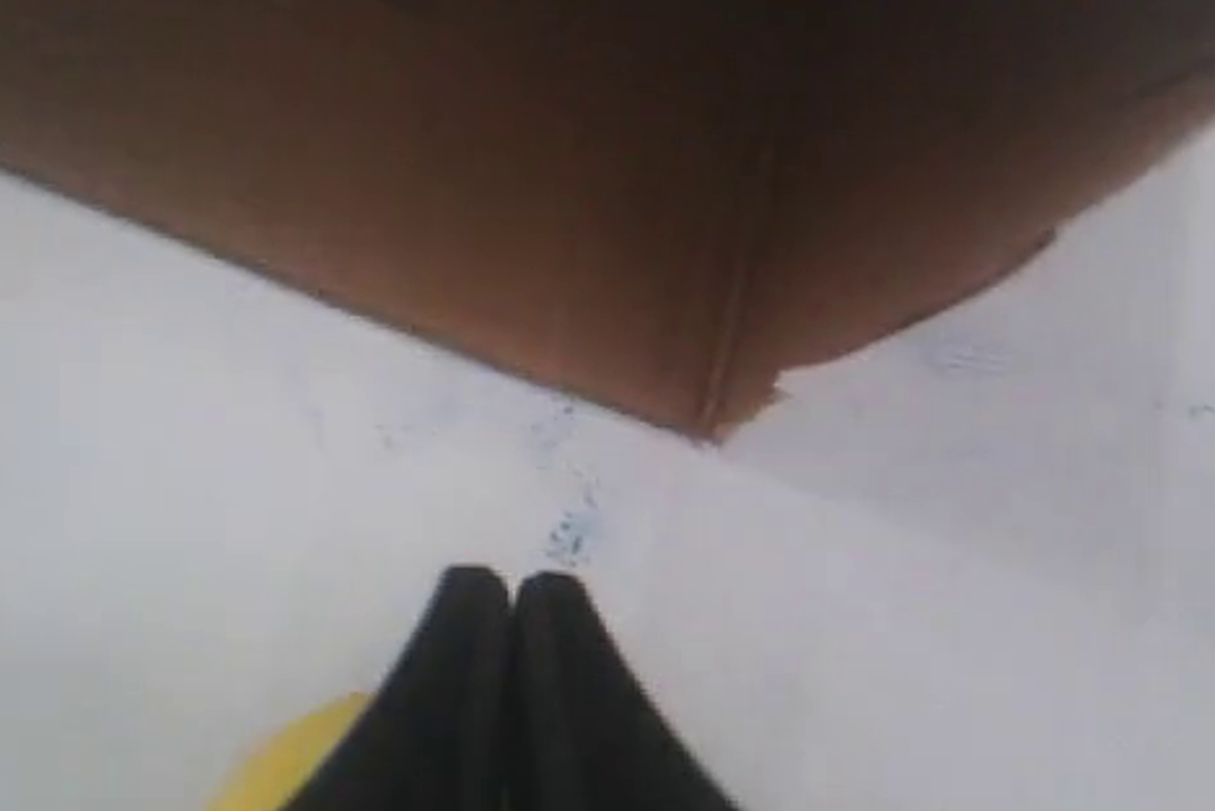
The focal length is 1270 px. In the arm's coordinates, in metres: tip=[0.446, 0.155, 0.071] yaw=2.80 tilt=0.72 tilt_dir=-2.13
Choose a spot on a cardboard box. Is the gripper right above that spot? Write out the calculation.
Cardboard box: pixel (656, 86)
Where the gripper would land: (409, 706)
Error right in the image ≈ 0.038 m
Error up in the image ≈ 0.103 m
Image right, in the arm's axes = (cos(yaw), sin(yaw)) = (cos(2.80), sin(2.80)) = (-0.942, 0.335)
Image up, in the arm's axes = (-sin(yaw), cos(yaw)) = (-0.335, -0.942)
Move = error right × image right + error up × image up = 0.038 × (-0.942, 0.335) + 0.103 × (-0.335, -0.942) = (-0.070, -0.084) m
New position = tip + move = (0.446, 0.155) + (-0.070, -0.084) = (0.376, 0.071) m
Length of the move = √((-0.070)² + (-0.084)²) = 0.109 m
Lined up (within 0.02 m)? 0.109 ≥ 0.02, so no
